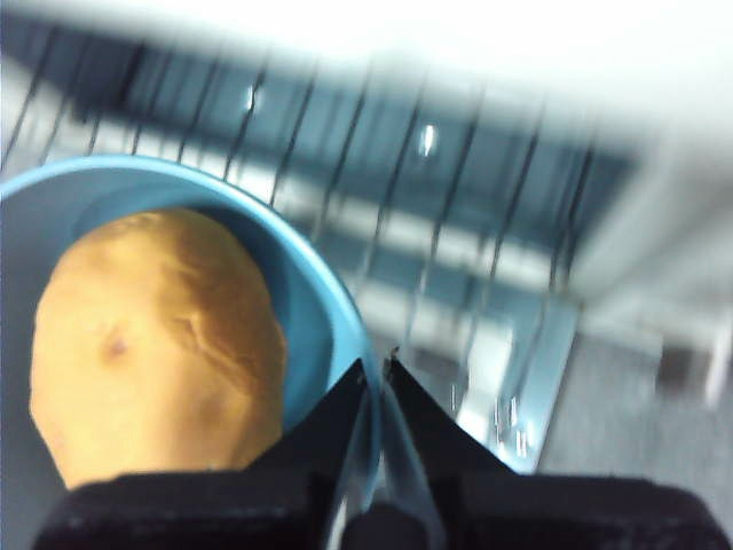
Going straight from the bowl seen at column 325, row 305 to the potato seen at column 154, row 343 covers forty-six millimetres.
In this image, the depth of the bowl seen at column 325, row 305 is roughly one hundred forty millimetres.
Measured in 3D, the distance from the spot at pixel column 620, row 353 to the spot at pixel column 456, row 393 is seventy-nine millimetres.
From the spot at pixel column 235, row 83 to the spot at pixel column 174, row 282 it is two hundred nine millimetres.
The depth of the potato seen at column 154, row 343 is one hundred ten millimetres.
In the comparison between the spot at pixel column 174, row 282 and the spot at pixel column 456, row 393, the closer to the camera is the spot at pixel column 174, row 282.
